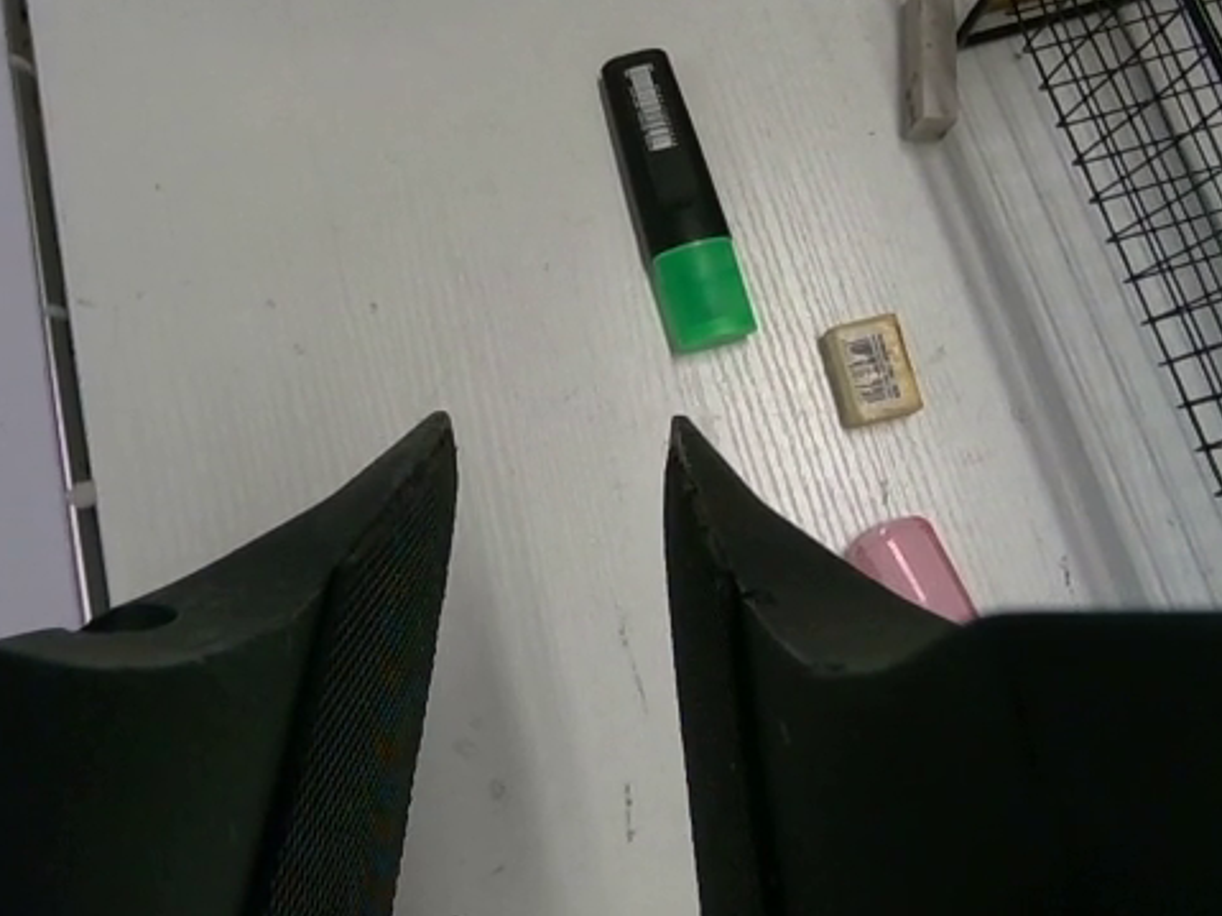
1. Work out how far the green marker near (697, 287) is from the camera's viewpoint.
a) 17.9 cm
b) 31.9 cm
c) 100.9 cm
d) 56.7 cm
b
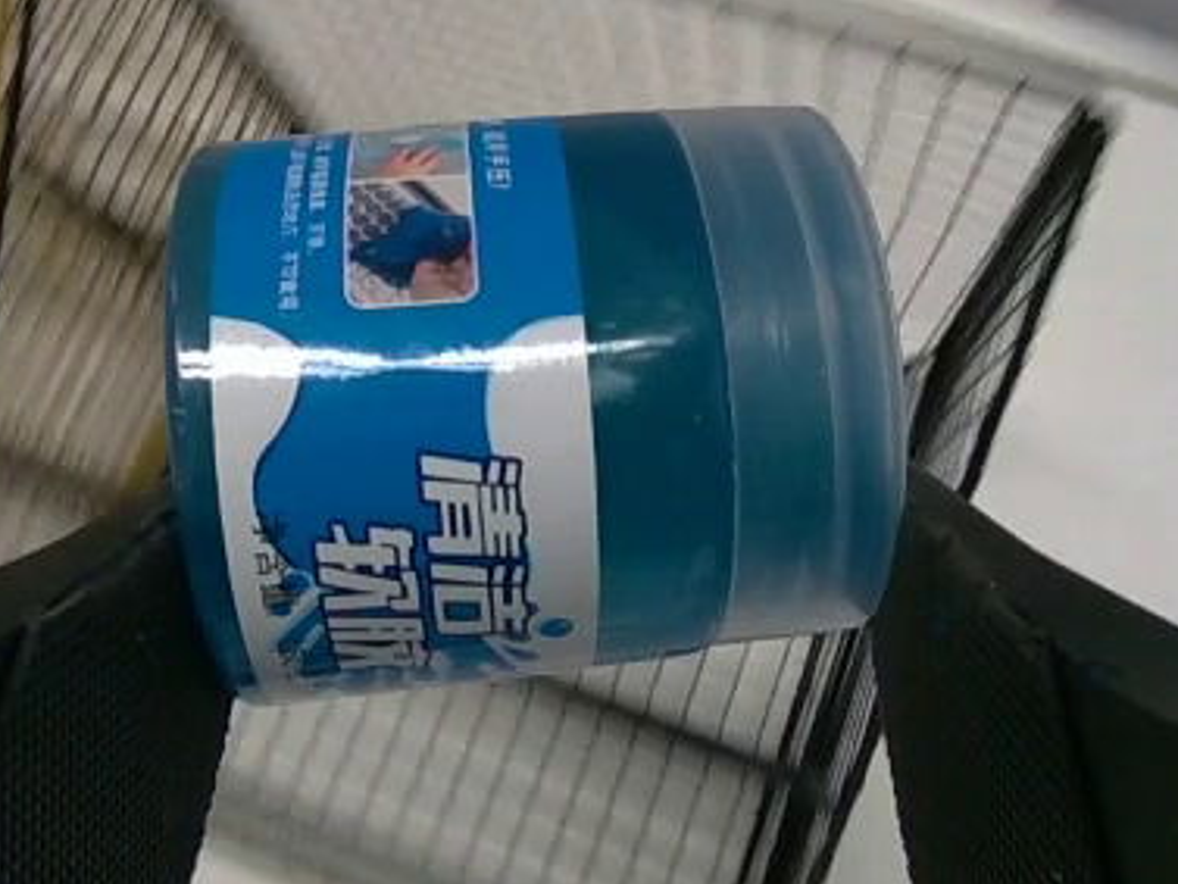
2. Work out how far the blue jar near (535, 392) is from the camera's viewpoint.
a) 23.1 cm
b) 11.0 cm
b
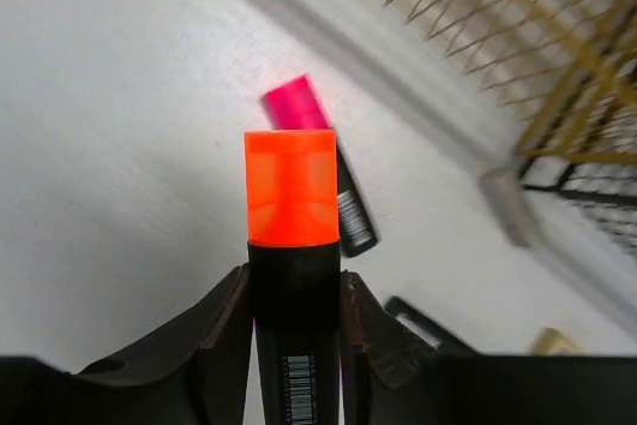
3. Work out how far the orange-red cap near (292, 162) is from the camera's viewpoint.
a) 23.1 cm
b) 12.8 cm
b
